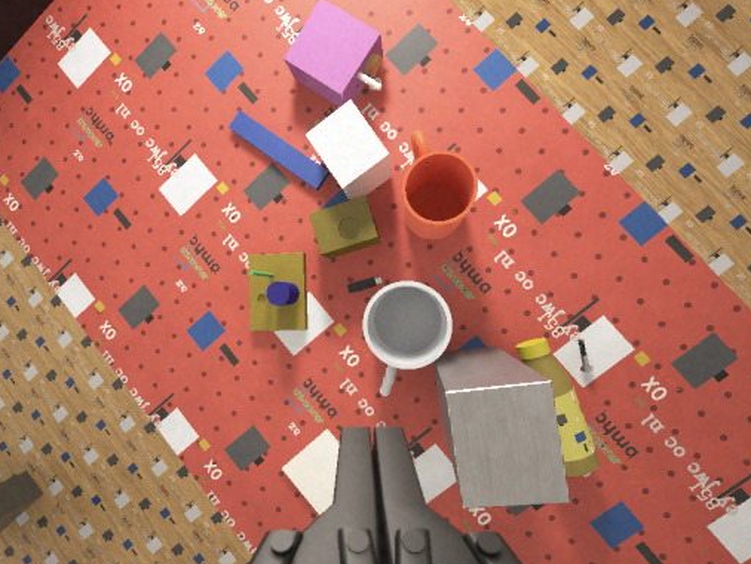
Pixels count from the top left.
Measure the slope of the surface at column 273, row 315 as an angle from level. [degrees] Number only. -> 0
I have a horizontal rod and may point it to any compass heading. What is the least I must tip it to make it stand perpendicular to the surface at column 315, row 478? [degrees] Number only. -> 90
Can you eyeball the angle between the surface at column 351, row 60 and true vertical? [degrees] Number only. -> 89
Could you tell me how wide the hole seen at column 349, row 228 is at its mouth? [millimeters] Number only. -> 23
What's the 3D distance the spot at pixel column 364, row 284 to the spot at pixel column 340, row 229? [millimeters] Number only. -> 72
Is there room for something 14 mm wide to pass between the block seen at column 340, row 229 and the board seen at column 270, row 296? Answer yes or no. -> Yes.
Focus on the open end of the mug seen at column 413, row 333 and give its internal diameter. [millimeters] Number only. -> 75
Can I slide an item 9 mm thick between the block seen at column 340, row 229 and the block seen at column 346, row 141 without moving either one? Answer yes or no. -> No.
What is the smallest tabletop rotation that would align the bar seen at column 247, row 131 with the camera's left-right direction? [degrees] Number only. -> 36
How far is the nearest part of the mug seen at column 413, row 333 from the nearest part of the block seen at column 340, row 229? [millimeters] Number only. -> 52
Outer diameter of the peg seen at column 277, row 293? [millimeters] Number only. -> 26
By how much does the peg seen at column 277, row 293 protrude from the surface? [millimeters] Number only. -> 39
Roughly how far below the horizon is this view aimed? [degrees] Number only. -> 85
